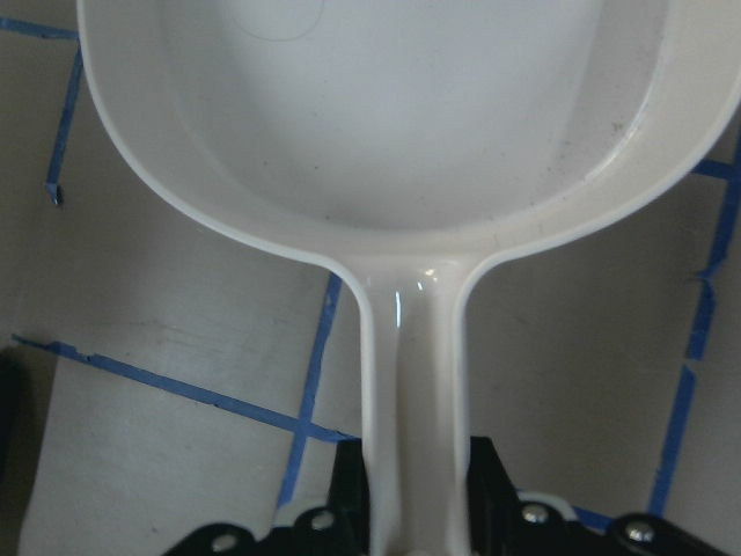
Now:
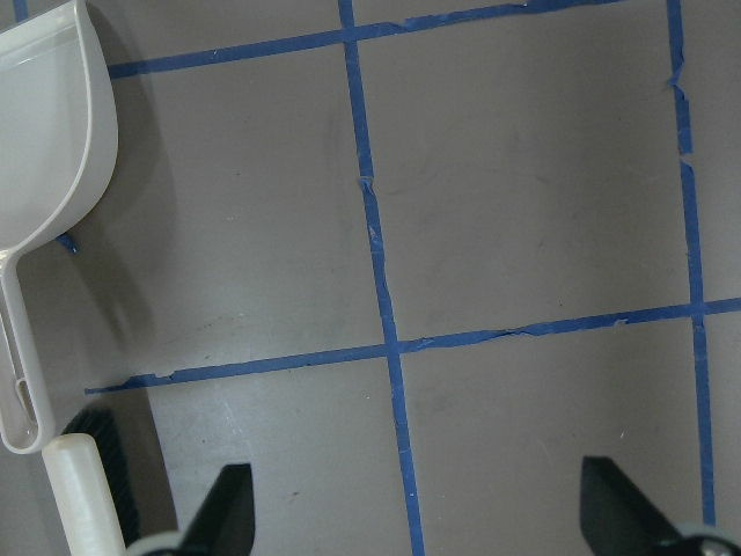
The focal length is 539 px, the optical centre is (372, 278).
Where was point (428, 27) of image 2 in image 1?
hidden
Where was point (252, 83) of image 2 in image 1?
hidden
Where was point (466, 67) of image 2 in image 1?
hidden
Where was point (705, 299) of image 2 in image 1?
out of view
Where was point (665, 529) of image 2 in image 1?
on the gripper
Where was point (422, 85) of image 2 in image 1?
hidden
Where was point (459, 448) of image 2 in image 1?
out of view
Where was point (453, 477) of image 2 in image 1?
out of view
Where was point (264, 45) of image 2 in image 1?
hidden
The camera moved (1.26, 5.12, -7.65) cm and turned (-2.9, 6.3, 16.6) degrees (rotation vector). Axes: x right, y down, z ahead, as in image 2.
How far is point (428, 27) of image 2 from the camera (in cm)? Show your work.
Same point in image 1: hidden, so can't triangulate
Depth: about 39.5 cm
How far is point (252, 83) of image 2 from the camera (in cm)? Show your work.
Same point in image 1: hidden, so can't triangulate
Depth: about 40.2 cm
